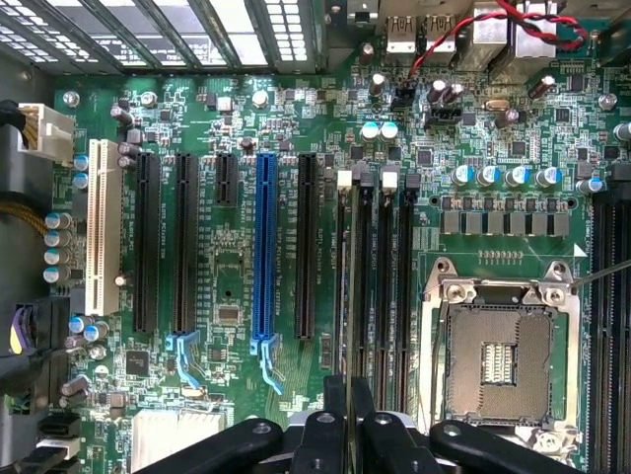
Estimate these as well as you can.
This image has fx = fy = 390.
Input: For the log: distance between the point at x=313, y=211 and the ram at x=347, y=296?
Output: Estimated: 4.5 cm.
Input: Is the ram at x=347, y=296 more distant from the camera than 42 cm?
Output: no
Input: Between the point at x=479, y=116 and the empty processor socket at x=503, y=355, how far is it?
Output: They're about 11.9 cm apart.
